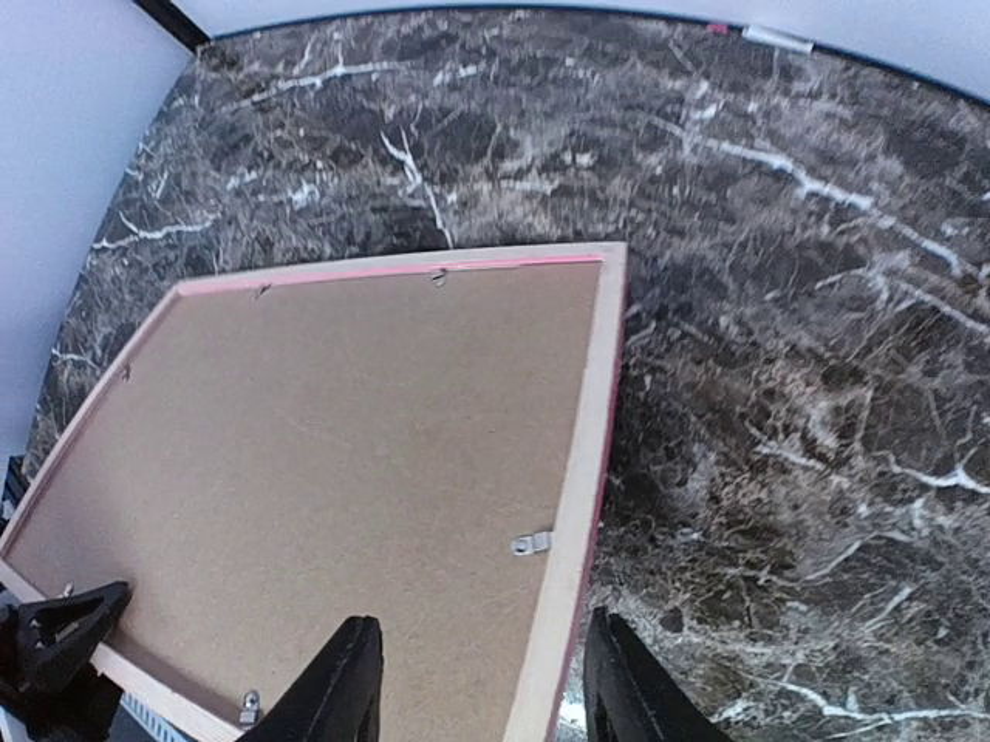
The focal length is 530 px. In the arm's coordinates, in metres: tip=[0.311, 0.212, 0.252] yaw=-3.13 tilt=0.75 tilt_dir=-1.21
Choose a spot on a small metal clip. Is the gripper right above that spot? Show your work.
Small metal clip: at (528, 544)
Spot straight below the gripper: (564, 574)
Gap right in the image ≈ -0.017 m
Gap up in the image ≈ 0.011 m
Image right, in the arm's axes = (cos(yaw), sin(yaw)) = (cos(-3.13), sin(-3.13)) = (-1.000, -0.012)
Image up, in the arm's axes = (-sin(yaw), cos(yaw)) = (0.012, -1.000)
Move = gap right × image right + gap up × image up = -0.017 × (-1.000, -0.012) + 0.011 × (0.012, -1.000) = (0.017, -0.011) m
New position = tip + move = (0.311, 0.212) + (0.017, -0.011) = (0.328, 0.201) m
Length of the move = √(0.017² + (-0.011)²) = 0.02025 m
Lined up (within 0.02 m)? 0.02025 ≥ 0.02, so no
